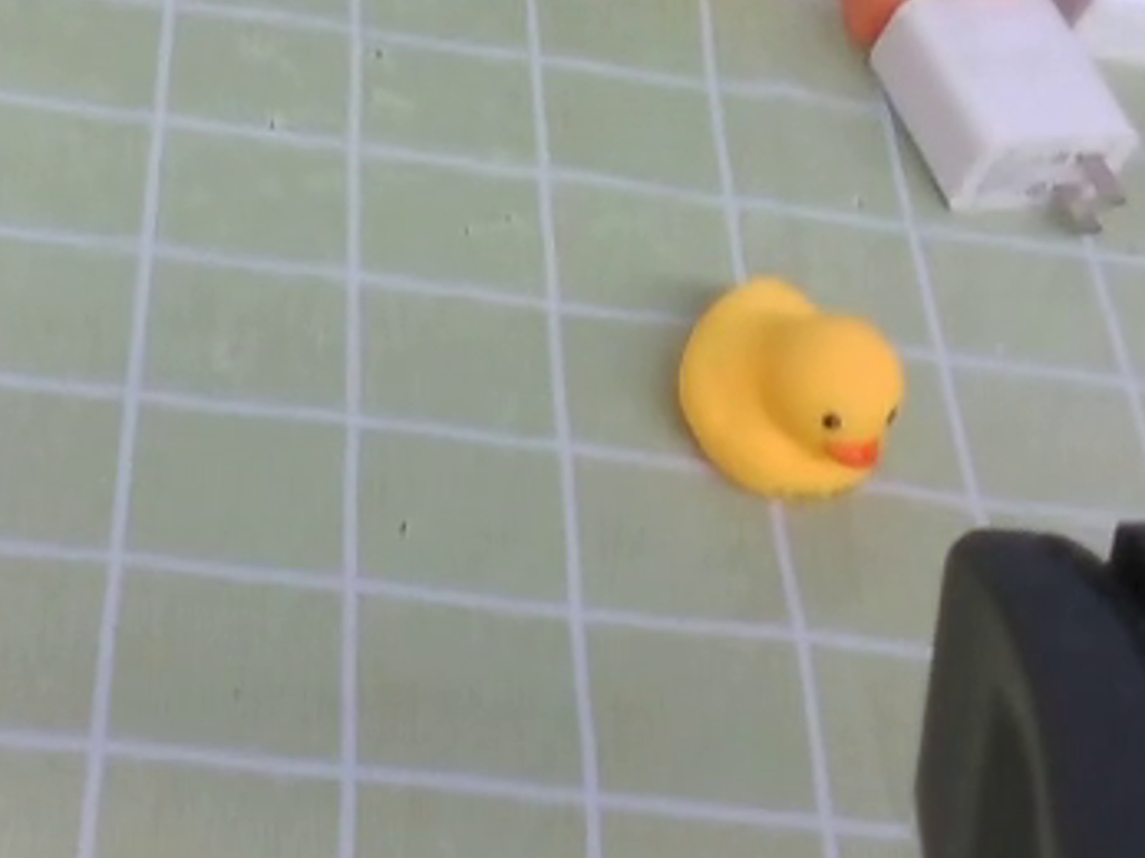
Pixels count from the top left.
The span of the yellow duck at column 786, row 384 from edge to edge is 4.7 centimetres.
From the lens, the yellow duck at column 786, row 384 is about 42.1 centimetres away.
